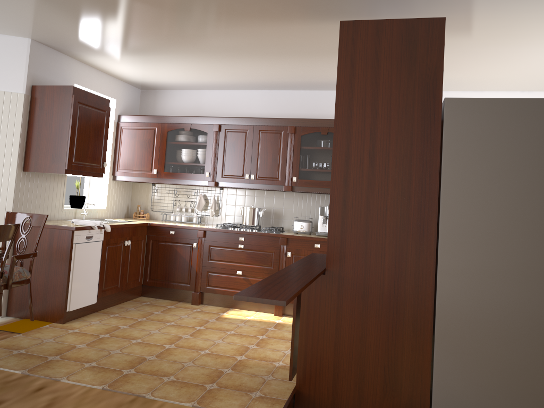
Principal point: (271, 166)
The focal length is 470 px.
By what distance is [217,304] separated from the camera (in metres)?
4.92

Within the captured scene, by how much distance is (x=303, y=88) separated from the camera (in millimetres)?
5364

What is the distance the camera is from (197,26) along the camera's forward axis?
143 inches

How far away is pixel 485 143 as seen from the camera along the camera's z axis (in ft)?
7.91

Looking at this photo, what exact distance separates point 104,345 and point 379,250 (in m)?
2.23

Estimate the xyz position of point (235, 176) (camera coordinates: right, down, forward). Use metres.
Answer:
(-0.40, 0.11, 5.10)

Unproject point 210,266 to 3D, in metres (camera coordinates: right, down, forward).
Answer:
(-0.65, 1.06, 4.95)

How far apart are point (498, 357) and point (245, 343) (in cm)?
200

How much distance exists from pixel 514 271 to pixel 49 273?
3535 millimetres

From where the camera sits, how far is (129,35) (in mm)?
3933

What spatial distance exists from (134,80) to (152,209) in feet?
5.16

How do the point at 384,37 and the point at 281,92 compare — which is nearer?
the point at 384,37

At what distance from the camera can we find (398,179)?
251 cm

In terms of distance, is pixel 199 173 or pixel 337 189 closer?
pixel 337 189

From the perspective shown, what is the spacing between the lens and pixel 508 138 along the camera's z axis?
239 centimetres

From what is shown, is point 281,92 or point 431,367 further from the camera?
point 281,92

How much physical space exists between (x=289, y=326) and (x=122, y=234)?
188cm

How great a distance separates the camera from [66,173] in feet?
13.4

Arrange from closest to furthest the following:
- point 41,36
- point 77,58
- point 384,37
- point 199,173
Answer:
point 384,37, point 41,36, point 77,58, point 199,173

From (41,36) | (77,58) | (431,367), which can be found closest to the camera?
(431,367)

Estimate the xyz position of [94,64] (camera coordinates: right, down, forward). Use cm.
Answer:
(-187, -107, 493)

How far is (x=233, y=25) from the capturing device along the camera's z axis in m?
3.55

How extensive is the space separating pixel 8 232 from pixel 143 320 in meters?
2.12
